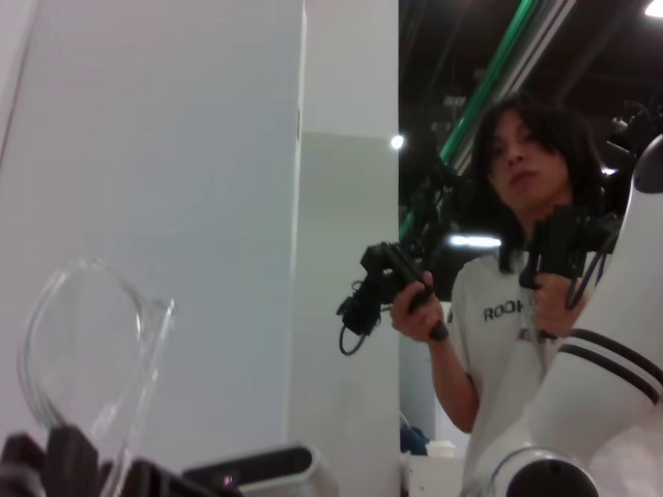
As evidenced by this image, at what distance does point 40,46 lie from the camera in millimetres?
906

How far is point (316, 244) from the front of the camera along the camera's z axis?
1907 mm

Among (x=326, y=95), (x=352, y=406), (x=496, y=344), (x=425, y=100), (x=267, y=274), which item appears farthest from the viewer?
(x=425, y=100)

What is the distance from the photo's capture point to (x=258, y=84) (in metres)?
0.905

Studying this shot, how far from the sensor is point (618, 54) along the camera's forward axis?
4.077 m

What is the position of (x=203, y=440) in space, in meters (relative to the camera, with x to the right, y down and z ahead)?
(-0.148, 0.231, 0.773)

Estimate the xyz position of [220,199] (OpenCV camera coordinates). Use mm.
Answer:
(-142, -71, 855)

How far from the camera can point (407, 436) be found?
191.4cm

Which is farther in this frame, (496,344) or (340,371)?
(340,371)

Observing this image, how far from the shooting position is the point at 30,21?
0.912m

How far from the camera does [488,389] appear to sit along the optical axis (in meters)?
1.119

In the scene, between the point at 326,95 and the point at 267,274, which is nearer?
the point at 267,274

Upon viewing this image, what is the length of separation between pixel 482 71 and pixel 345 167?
9.960 feet

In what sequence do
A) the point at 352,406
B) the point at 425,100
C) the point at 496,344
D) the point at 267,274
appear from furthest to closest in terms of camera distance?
the point at 425,100, the point at 352,406, the point at 496,344, the point at 267,274

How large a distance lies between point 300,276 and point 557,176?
92.1cm

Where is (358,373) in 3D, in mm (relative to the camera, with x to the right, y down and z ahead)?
(97, 346, 1789)

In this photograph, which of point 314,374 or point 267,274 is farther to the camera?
point 314,374

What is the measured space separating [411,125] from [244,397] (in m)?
4.518

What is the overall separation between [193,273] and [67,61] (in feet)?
1.185

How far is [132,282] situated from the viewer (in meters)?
0.817

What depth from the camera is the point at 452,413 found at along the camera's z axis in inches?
45.57

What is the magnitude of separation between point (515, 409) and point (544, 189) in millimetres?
384

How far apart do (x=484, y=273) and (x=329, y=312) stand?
701 mm
